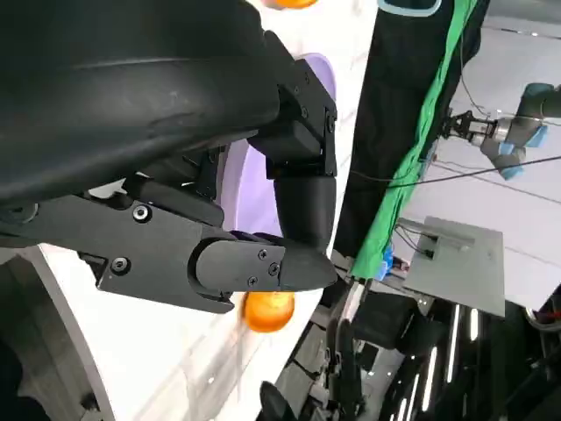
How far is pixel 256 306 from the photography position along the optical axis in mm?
413

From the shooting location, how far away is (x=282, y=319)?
43.7 centimetres

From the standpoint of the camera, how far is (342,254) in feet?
3.409

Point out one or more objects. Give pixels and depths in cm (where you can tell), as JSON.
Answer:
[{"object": "bread", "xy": [267, 310], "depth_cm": 42.0}, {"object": "plate", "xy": [241, 188]}]
